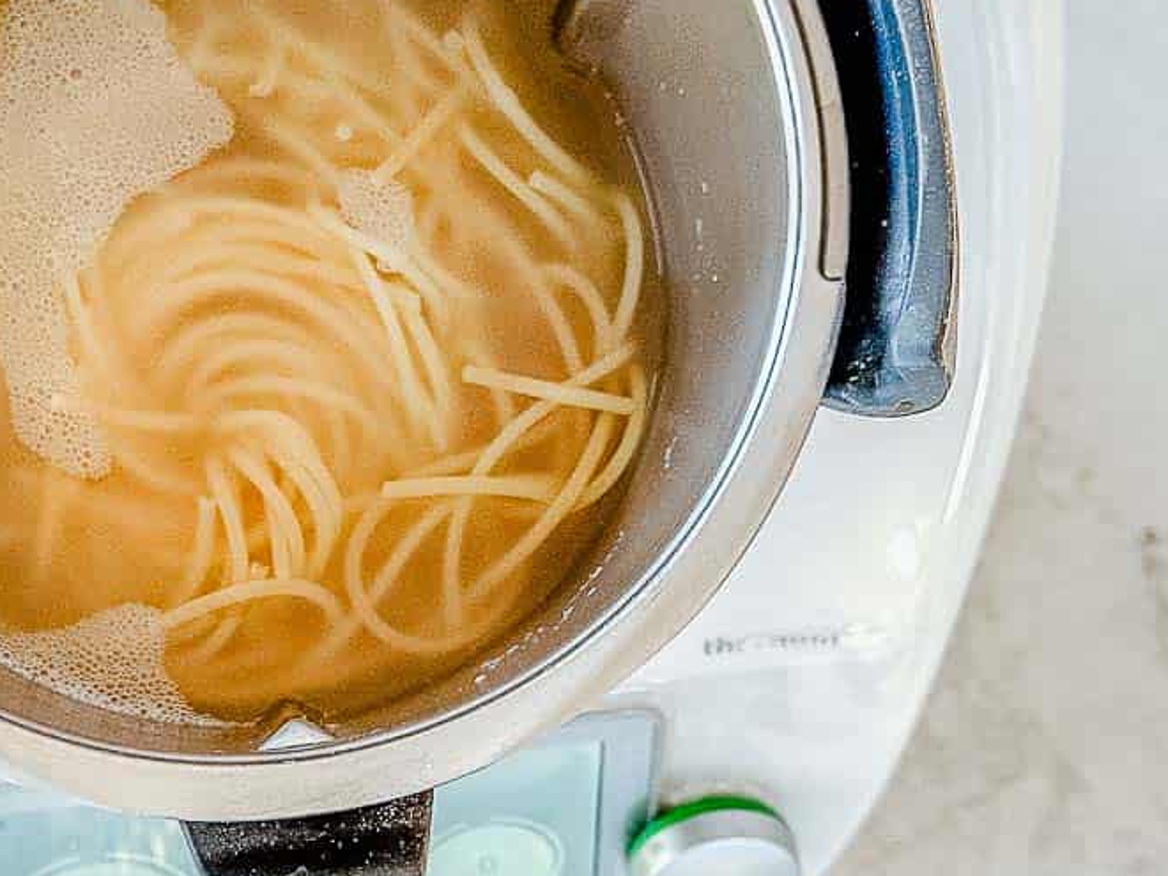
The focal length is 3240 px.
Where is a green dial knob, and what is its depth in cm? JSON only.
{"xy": [714, 866], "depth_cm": 67.7}
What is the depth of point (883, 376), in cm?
57.0
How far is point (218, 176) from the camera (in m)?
0.67
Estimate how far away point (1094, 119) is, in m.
0.78
